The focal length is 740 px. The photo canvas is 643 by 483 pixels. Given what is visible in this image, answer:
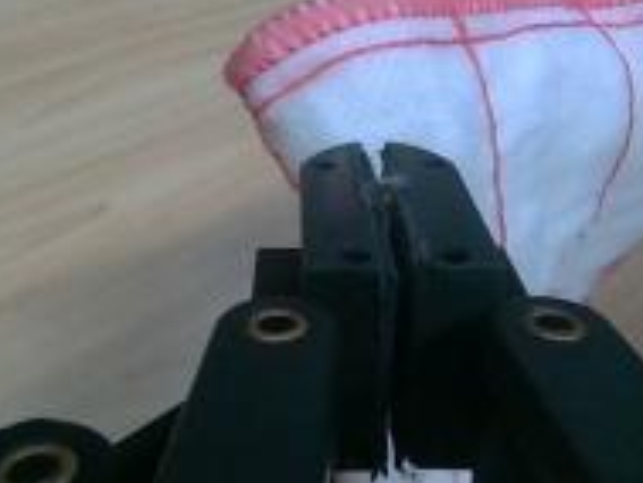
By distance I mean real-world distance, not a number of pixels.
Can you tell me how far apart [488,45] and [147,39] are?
0.216m

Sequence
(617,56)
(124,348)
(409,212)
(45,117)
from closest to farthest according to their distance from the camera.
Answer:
(409,212), (617,56), (124,348), (45,117)

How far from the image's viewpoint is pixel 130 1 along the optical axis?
0.314 metres

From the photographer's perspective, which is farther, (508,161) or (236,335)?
(508,161)

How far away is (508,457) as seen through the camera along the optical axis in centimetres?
7.3

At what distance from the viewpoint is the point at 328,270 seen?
7.9 cm

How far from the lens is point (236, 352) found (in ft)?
0.227

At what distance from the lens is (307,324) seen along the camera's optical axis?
0.073m

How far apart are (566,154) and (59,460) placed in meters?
0.112

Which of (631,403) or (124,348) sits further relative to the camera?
(124,348)

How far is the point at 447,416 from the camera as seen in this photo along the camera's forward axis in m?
0.083

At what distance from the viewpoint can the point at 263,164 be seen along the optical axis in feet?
0.893

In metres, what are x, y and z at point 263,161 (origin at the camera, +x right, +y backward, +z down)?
(-0.022, -0.273, -0.030)

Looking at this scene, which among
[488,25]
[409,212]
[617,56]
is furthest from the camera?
[617,56]

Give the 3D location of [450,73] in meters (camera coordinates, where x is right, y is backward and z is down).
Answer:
(0.019, -0.107, -0.025)

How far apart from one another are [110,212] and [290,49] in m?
0.166

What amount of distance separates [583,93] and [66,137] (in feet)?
0.607

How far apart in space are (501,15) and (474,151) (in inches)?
1.02

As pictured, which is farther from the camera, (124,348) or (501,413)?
(124,348)

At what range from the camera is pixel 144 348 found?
0.219 metres

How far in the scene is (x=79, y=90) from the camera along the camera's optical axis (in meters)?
0.276

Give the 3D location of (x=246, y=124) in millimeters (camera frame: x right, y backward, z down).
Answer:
(-29, -283, -46)

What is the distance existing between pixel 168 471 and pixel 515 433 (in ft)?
0.098
